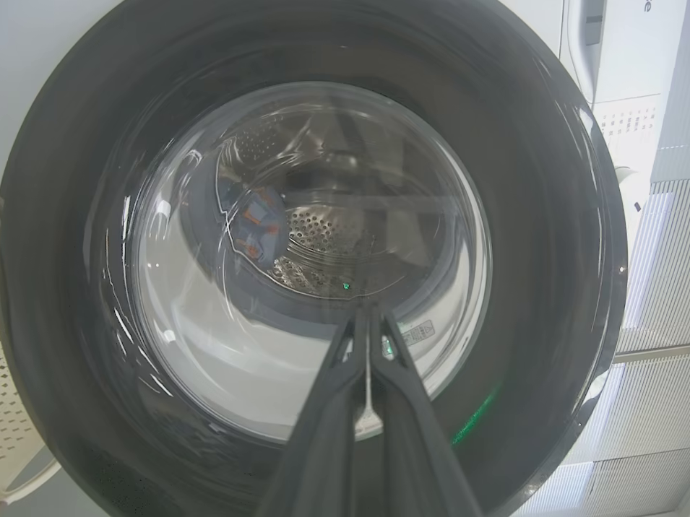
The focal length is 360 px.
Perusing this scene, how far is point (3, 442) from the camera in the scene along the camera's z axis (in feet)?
1.258

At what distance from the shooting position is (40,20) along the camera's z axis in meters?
0.299

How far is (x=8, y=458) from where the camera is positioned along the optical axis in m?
0.369

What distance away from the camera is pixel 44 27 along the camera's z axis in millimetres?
302

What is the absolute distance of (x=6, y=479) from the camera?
34.8 cm
